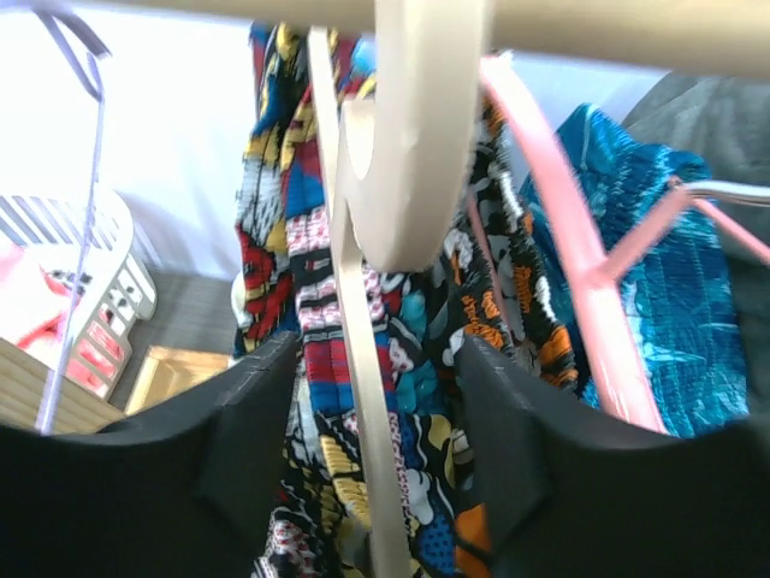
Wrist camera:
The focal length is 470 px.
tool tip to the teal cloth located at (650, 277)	195 millimeters.
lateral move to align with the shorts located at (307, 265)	Left by 32 millimeters.
